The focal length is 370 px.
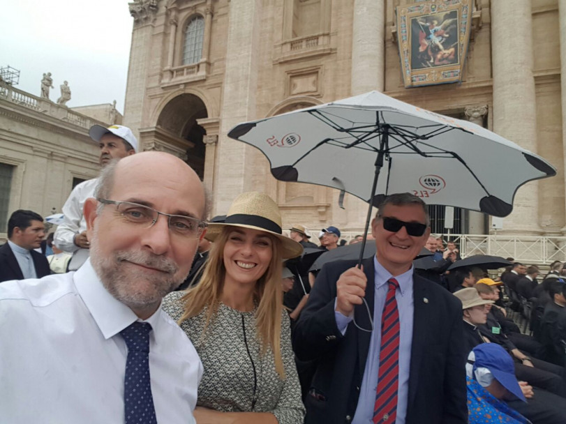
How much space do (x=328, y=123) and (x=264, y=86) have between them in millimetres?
16233

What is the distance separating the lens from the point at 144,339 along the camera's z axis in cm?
115

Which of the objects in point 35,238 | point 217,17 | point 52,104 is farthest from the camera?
point 52,104

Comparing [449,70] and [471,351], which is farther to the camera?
[449,70]

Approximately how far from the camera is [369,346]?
205 cm

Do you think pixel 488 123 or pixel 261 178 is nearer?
pixel 488 123

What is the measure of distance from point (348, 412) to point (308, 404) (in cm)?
33

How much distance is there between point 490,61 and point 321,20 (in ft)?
25.7

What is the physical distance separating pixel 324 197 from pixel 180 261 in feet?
49.0

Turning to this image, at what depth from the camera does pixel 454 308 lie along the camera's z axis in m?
2.19

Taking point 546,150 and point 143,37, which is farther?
point 143,37

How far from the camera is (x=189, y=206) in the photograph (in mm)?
1327

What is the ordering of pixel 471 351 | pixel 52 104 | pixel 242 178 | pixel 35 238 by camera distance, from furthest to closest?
pixel 52 104 > pixel 242 178 > pixel 35 238 > pixel 471 351

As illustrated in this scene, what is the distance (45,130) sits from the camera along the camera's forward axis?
2248cm

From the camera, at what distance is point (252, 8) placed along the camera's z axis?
17.7m

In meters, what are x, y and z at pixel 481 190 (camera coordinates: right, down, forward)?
(1.57, -0.17, 2.90)

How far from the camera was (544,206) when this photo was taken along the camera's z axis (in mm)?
13030

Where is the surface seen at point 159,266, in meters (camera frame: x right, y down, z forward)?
(-0.41, 0.18, 1.20)

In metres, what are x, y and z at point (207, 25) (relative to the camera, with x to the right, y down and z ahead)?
(-4.15, -10.29, 20.18)

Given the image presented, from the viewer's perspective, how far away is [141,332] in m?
1.16

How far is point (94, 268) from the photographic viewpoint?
1.16m

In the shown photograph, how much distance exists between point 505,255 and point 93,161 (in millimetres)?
25206

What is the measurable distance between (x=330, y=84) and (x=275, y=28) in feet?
14.7
